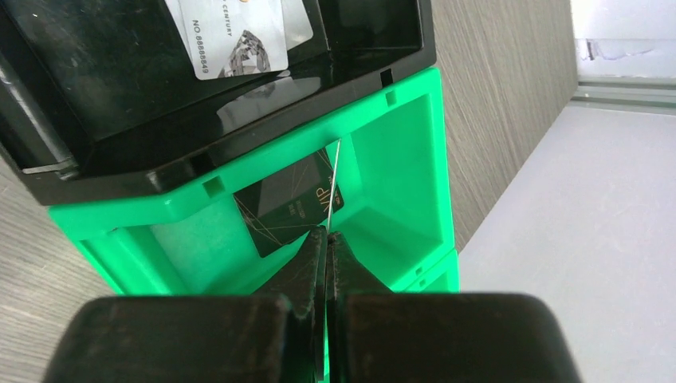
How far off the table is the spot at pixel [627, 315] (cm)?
14.9cm
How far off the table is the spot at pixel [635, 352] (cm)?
16.5cm
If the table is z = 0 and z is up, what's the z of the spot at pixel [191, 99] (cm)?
0.0cm
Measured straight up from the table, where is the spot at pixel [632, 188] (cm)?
10.1cm
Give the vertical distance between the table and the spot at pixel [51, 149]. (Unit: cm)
4.3cm
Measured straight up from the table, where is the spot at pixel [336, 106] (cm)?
7.7cm
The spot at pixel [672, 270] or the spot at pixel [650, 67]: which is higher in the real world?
The spot at pixel [672, 270]
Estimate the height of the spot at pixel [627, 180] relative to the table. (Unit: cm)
9.3cm
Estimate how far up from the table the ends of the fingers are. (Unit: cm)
8.8cm
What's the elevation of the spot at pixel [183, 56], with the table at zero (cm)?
0.0cm
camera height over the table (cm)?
19.8cm
